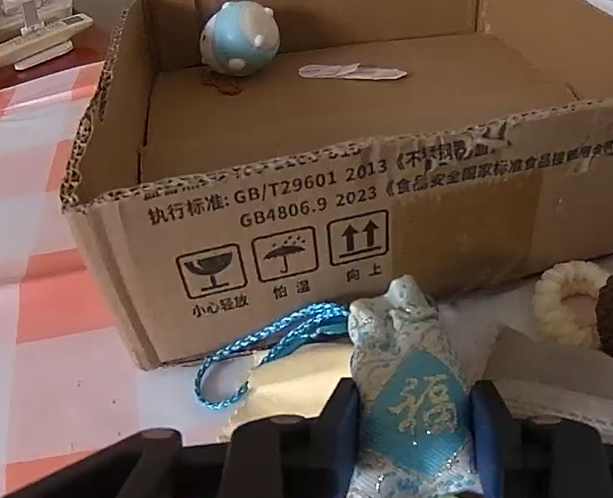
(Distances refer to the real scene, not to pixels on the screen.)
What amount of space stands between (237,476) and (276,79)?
0.999ft

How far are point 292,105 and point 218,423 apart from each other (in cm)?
19.3

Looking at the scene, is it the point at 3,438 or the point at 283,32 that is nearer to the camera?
the point at 3,438

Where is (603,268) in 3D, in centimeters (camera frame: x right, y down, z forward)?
(12.5, 0.9, 22.8)

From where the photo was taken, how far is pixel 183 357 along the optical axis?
0.206 meters

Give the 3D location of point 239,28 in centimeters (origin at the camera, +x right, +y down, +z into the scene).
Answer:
(-4.3, -12.8, 32.8)

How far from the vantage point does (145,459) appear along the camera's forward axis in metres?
0.085

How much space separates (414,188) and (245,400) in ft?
0.297

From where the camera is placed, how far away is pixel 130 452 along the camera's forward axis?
0.088 metres

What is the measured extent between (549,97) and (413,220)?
17.4cm

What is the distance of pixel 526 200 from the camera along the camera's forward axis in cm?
19.4

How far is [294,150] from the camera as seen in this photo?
0.289m

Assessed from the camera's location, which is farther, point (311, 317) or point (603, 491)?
point (311, 317)

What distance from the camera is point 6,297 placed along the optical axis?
0.245 meters

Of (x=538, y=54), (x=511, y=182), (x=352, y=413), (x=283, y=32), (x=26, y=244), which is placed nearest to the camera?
(x=352, y=413)

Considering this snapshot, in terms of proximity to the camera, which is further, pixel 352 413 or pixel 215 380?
pixel 215 380

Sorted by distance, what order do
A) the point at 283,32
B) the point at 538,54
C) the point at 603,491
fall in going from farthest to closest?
the point at 283,32 > the point at 538,54 > the point at 603,491

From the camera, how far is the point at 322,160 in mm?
166

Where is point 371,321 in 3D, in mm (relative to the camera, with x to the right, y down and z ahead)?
(16, 18, 145)

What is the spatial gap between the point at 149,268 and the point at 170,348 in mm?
38

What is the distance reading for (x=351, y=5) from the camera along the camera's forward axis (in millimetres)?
377

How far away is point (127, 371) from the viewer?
0.700 feet

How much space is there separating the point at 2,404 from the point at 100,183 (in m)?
0.095
